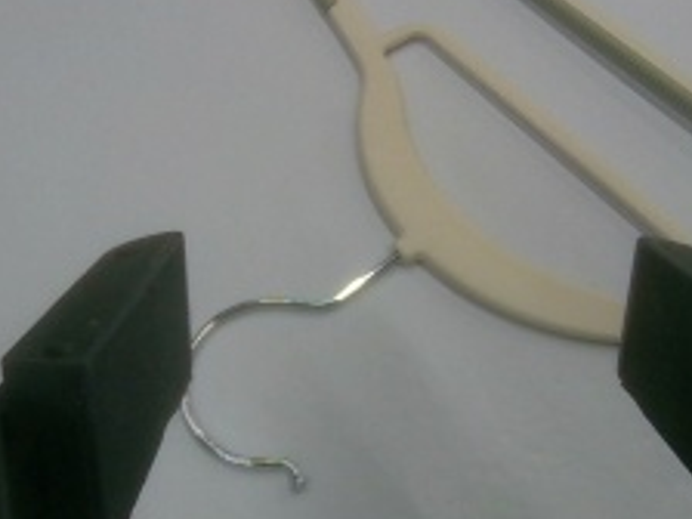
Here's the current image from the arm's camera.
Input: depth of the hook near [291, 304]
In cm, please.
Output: 19.3 cm.
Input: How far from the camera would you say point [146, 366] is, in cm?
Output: 8.2 cm.
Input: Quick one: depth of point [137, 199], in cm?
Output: 21.0 cm.
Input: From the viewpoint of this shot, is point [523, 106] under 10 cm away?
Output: Nope.
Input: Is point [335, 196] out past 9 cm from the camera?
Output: Yep.
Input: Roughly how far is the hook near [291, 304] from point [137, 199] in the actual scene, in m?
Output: 0.062 m.
